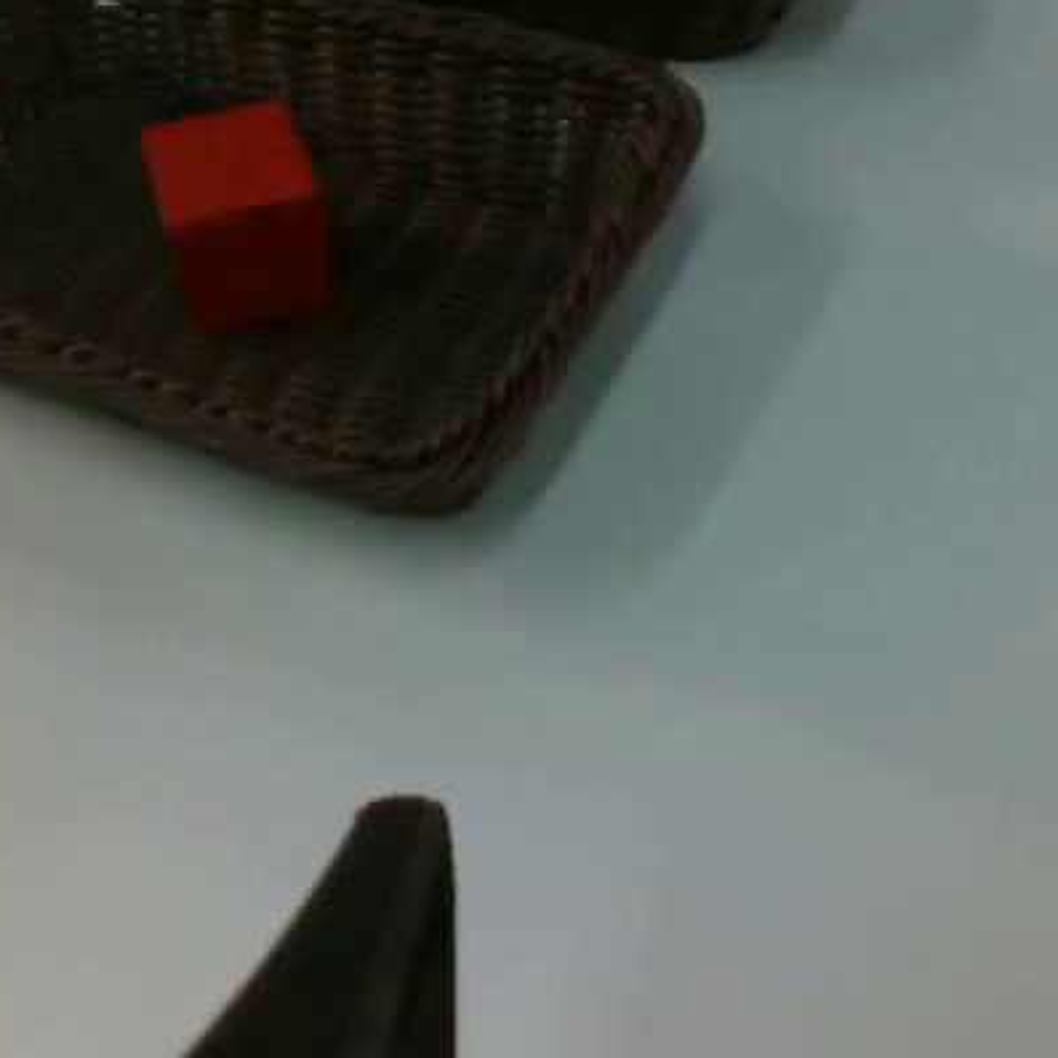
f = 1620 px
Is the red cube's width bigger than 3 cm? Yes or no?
Yes

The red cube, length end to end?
About 6.8 cm

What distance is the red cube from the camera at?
About 50.6 cm

